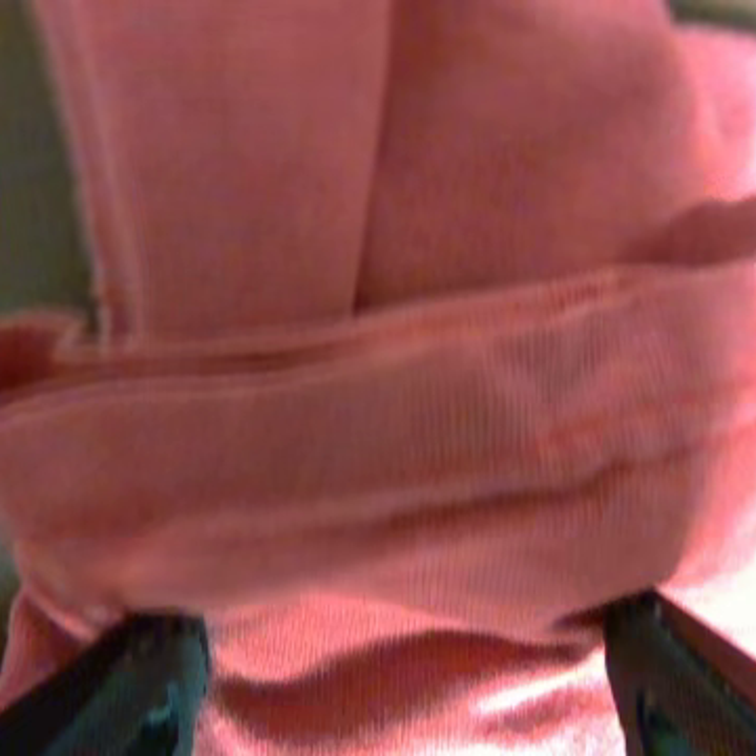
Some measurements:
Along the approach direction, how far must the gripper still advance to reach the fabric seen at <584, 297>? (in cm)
2.0 centimeters
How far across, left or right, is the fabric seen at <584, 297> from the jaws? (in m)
right: 0.026 meters
